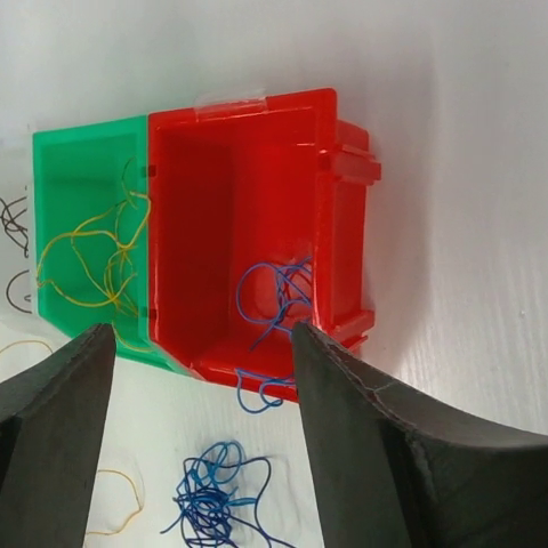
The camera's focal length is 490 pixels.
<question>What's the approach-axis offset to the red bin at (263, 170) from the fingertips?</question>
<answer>7.4 in</answer>
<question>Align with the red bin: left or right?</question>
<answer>right</answer>
